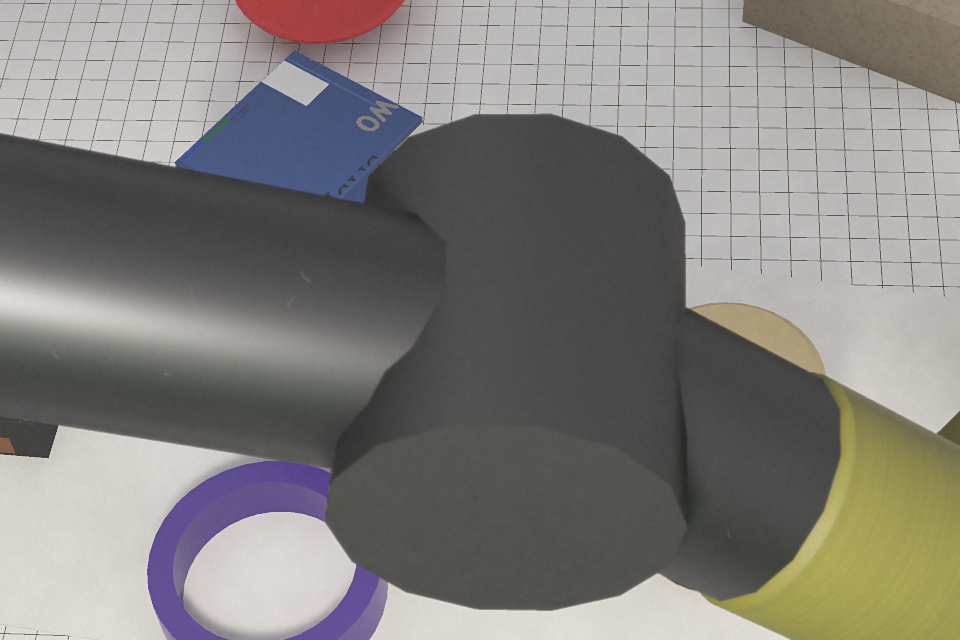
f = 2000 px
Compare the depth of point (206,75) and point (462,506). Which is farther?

point (206,75)

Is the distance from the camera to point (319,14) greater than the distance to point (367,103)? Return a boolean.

true

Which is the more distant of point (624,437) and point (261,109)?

point (261,109)

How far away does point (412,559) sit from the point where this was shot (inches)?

16.9 inches

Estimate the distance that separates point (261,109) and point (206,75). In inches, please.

8.4 inches

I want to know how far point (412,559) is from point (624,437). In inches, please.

2.5 inches

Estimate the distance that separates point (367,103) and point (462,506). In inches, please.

16.9 inches

